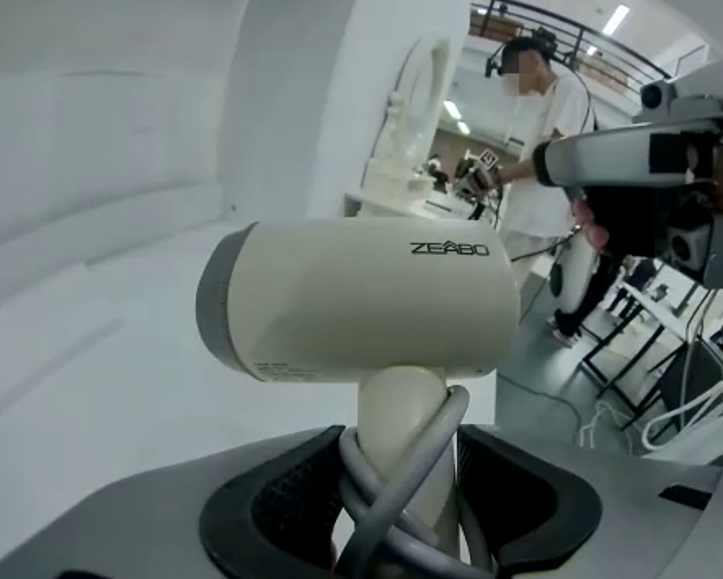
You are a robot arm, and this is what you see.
- Need depth of point (513, 421) from the camera. (in mm) No need to be exact. Digits only.
= 1080
- How much distance lies between point (286, 356) and point (513, 421), point to point, in mm? No need to be exact. Digits only.
= 1477
- Estimate the true distance between point (461, 278) and point (510, 317). (in mm) No need to be exact. Digits only.
= 21
